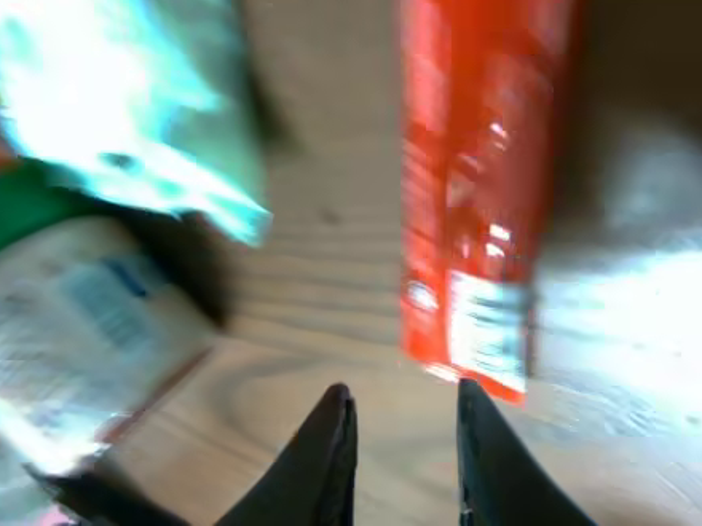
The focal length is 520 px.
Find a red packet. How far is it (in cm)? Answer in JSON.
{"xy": [490, 0], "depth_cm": 8.3}
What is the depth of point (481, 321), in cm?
11.9
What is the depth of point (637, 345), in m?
0.105
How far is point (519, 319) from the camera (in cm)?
11.7
